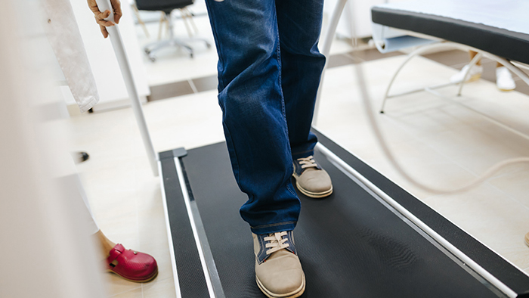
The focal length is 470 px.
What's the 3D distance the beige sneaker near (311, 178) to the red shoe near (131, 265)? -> 0.72m
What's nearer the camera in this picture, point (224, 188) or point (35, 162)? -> Point (35, 162)
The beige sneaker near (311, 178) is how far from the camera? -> 1.80m
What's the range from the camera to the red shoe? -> 1.61m
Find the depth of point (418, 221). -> 1.60m
